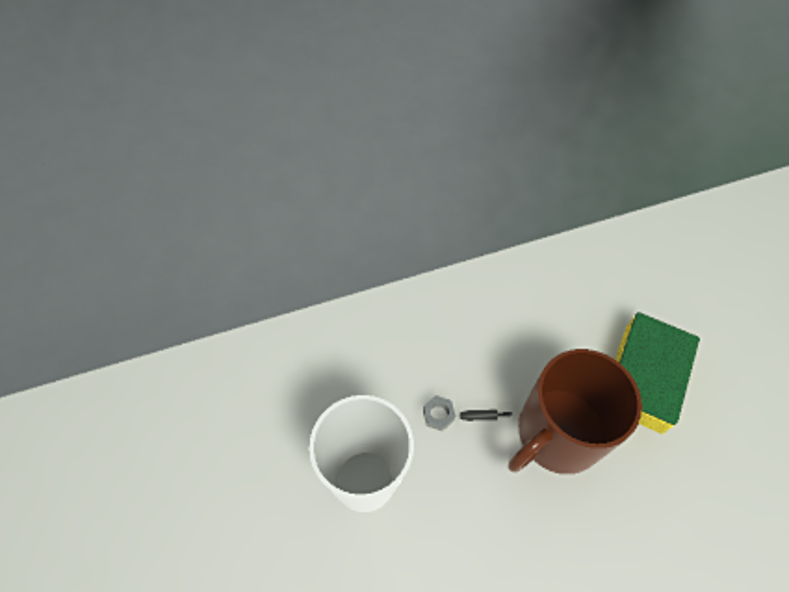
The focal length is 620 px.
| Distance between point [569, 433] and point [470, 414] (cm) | 8.9 |
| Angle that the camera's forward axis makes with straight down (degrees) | 29 |
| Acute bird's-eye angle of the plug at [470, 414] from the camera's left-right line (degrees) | 2 |
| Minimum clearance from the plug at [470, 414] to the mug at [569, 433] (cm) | 0.7 |
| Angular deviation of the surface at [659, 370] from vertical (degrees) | 90 |
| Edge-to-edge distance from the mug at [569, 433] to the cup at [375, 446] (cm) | 8.4 |
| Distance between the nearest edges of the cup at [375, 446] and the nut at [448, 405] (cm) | 4.5 |
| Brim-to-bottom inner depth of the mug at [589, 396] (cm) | 8.3 |
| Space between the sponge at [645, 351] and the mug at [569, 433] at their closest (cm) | 0.5 |
